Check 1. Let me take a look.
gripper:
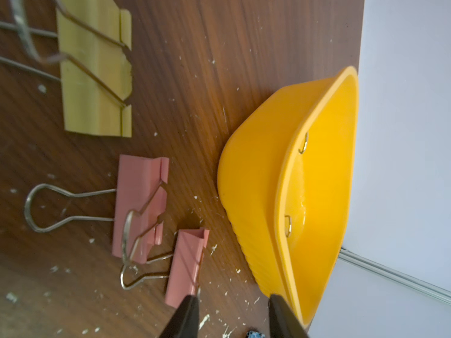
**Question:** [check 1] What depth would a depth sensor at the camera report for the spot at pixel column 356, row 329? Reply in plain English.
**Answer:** Looks like 0.576 m.

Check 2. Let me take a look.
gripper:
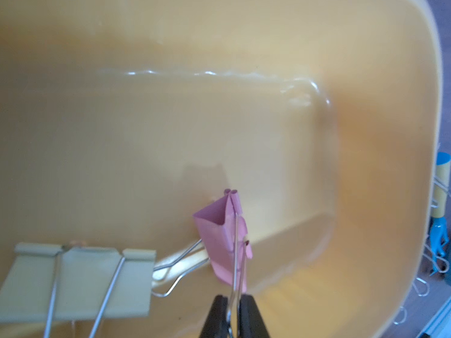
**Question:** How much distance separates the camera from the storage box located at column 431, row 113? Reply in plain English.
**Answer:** 0.116 m from the camera.

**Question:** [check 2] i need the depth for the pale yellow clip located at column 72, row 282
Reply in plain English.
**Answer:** It's about 0.080 m away.

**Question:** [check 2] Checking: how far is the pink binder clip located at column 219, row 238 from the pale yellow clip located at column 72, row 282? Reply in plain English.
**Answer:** I get 0.063 m.

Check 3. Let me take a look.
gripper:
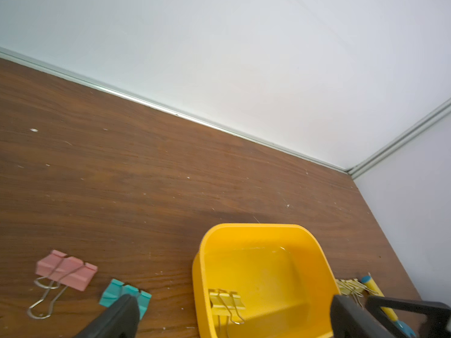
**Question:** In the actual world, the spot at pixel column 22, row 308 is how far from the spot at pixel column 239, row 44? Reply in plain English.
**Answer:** I'd say 0.489 m.

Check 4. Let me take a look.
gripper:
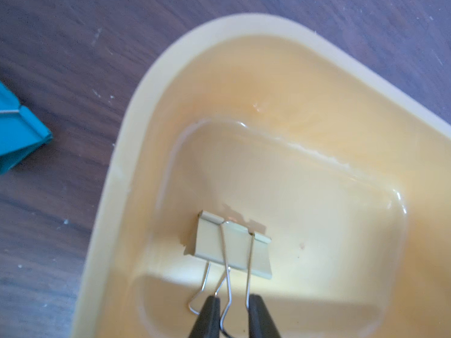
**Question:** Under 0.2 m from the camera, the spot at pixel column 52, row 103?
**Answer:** Yes

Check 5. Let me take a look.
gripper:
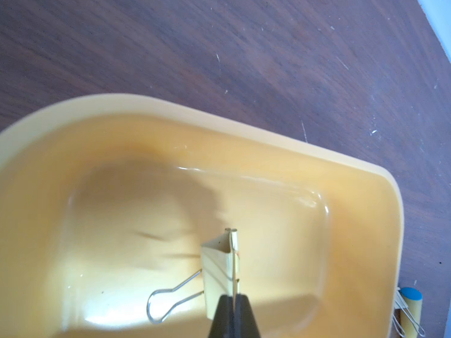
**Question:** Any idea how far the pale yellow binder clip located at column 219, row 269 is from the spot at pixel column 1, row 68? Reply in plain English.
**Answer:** Estimated: 0.143 m.

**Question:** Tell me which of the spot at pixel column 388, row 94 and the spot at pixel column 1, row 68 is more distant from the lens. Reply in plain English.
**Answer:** Probably the spot at pixel column 388, row 94.

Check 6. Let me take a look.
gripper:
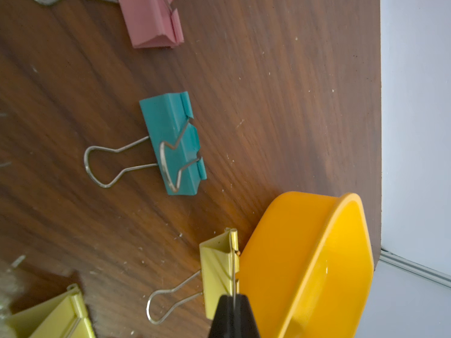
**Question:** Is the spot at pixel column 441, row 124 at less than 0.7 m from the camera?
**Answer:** Yes

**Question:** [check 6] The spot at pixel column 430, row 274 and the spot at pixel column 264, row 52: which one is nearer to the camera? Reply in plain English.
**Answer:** The spot at pixel column 264, row 52 is closer.

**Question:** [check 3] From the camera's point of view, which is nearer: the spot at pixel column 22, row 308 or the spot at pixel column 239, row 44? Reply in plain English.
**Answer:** The spot at pixel column 22, row 308 is nearer.

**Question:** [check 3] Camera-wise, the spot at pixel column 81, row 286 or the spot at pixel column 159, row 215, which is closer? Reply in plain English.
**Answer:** the spot at pixel column 81, row 286

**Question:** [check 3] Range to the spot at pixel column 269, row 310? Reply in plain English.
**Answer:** Depth: 0.320 m.

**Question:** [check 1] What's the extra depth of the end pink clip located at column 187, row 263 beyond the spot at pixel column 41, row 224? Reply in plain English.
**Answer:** The end pink clip located at column 187, row 263 is farther by 0.049 m.

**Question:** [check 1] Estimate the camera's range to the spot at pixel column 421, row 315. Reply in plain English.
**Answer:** It's 0.561 m away.

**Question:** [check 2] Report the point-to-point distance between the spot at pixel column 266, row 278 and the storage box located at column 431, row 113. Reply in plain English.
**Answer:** It comes to 0.144 m.

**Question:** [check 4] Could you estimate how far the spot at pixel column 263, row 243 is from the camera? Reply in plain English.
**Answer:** Roughly 0.132 m from the viewpoint.

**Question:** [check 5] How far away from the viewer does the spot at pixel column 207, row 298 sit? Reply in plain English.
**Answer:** It's about 0.126 m away.

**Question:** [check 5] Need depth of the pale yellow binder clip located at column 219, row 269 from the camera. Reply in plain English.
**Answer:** 0.115 m, roughly.

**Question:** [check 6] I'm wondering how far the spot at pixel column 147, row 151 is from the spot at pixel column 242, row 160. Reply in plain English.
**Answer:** Roughly 0.079 m.

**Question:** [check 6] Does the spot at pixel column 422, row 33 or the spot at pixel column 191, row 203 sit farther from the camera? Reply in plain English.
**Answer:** The spot at pixel column 422, row 33 is further.

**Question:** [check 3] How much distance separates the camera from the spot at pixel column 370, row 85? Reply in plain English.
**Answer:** Roughly 0.535 m from the viewpoint.

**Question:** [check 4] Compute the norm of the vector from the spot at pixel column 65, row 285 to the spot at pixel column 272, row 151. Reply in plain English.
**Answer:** About 0.139 m apart.

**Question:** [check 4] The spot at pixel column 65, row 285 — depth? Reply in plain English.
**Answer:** Looks like 0.106 m.

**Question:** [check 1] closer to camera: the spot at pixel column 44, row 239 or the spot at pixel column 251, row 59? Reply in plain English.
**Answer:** The spot at pixel column 44, row 239 sits closer.

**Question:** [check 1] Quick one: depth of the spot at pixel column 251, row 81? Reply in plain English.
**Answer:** Approximately 0.180 m.

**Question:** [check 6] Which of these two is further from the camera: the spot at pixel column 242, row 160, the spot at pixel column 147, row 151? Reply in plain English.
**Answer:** The spot at pixel column 242, row 160, I'd say.

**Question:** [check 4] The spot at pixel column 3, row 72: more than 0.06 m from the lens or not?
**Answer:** Yes

